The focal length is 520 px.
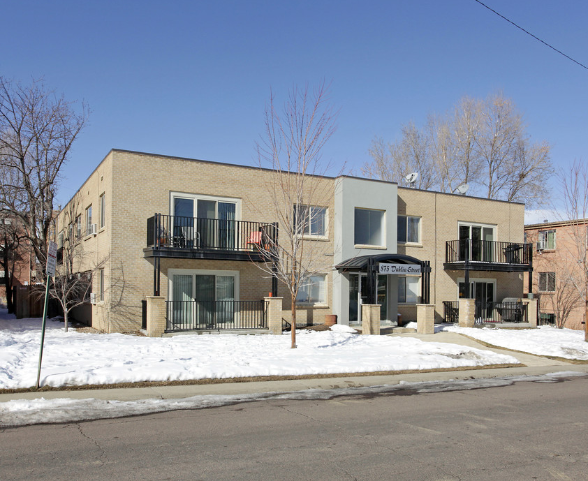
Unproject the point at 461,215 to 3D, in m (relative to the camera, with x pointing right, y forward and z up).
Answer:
(8.50, 26.38, 1.28)

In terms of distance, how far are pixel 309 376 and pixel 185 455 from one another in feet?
19.6

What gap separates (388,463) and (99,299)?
1712 centimetres

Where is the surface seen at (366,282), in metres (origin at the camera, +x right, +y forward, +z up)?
(3.17, 22.74, -1.84)

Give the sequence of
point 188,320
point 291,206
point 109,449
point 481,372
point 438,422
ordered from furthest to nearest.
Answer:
1. point 188,320
2. point 291,206
3. point 481,372
4. point 438,422
5. point 109,449

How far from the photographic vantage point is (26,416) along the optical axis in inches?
299

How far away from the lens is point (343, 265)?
2170 centimetres

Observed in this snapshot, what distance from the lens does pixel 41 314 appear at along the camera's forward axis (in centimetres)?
2815

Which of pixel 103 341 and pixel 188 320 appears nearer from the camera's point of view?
pixel 103 341

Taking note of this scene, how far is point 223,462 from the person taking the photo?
5.72m

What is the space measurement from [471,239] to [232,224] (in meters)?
13.3

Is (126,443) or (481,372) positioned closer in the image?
(126,443)

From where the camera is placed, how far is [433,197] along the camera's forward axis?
84.5 ft

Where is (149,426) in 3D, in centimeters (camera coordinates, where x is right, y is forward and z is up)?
(-203, 727, -260)

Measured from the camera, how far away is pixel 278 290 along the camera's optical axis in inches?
840

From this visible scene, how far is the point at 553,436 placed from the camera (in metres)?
7.00

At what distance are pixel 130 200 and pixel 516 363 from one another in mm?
13891

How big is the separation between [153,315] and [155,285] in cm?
124

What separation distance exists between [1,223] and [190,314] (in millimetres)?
20703

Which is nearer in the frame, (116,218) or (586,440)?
(586,440)

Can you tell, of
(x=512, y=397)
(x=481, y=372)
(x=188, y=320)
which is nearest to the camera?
(x=512, y=397)

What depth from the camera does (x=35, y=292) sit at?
2666cm

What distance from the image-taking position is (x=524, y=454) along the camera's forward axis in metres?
6.17
